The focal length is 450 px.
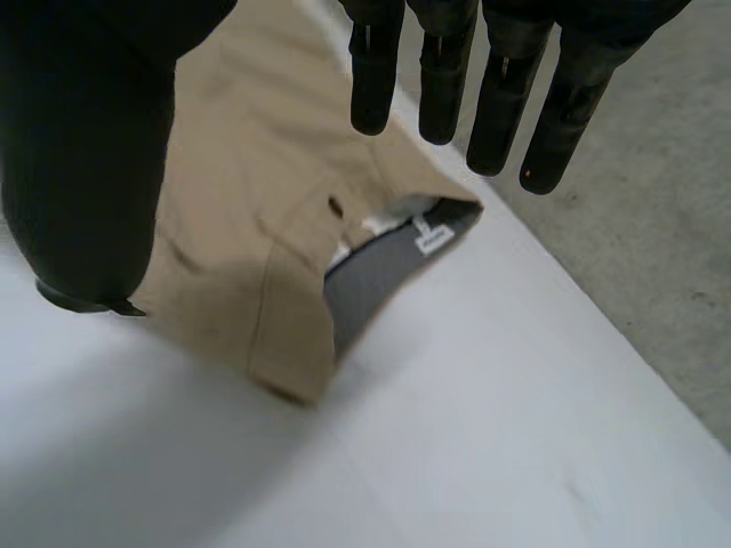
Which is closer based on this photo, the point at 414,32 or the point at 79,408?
the point at 79,408

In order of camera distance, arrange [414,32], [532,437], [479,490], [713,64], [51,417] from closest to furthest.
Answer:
[51,417]
[479,490]
[532,437]
[713,64]
[414,32]

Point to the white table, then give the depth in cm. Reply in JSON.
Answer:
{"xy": [457, 434], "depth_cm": 29.3}

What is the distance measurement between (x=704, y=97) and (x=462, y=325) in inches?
17.69

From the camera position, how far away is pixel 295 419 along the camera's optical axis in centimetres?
22.9

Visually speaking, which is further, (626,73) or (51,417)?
(626,73)

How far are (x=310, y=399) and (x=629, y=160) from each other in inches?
22.38

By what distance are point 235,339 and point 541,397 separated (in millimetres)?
275

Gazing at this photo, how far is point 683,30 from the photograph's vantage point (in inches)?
21.27

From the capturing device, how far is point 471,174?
2.258 ft

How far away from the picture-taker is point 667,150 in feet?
1.876

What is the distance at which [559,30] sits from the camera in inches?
24.45

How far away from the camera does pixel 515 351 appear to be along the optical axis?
0.409 metres

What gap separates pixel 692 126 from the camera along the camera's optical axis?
21.77 inches

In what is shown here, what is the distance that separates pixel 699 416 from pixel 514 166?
0.432 metres

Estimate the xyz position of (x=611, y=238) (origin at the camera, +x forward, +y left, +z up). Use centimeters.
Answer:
(62.9, -35.2, 4.6)

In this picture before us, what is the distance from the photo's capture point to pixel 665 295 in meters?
0.604

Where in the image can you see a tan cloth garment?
[246, 194]

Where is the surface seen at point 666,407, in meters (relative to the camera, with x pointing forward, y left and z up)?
(0.566, -0.387, -0.174)
